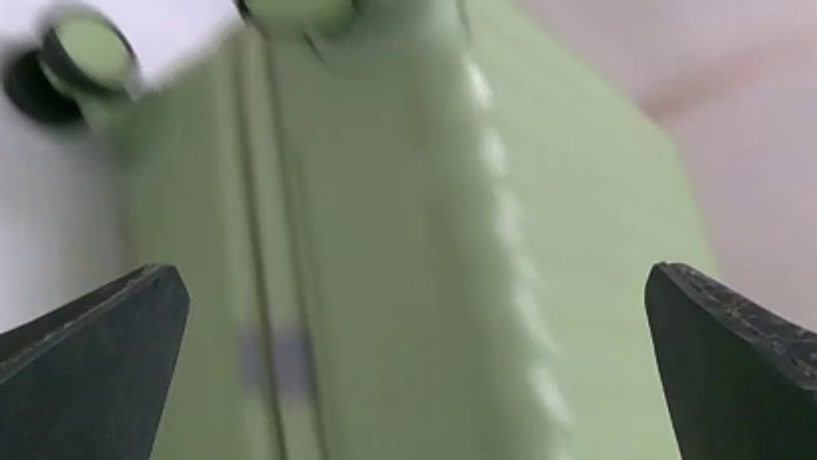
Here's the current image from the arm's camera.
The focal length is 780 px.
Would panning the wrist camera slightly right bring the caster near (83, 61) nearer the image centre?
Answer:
no
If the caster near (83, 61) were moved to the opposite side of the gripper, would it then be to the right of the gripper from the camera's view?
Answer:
yes
